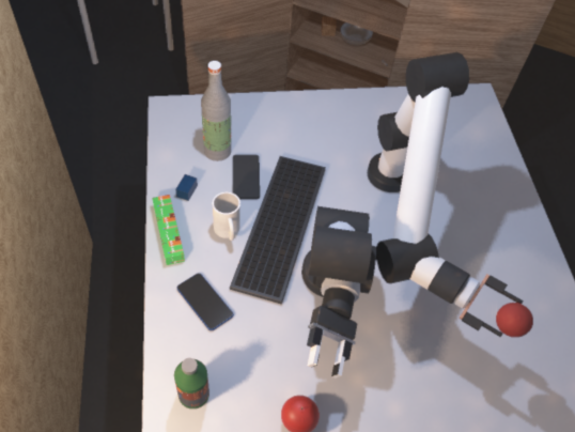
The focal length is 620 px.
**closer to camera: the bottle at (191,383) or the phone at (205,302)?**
the bottle

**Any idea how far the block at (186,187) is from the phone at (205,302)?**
around 0.33 metres

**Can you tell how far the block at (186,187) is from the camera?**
around 1.59 metres

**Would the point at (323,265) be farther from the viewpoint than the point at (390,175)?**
no

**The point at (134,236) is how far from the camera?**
around 2.45 metres

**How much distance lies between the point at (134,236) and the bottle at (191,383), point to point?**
around 1.34 metres

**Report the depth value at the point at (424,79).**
around 1.30 metres

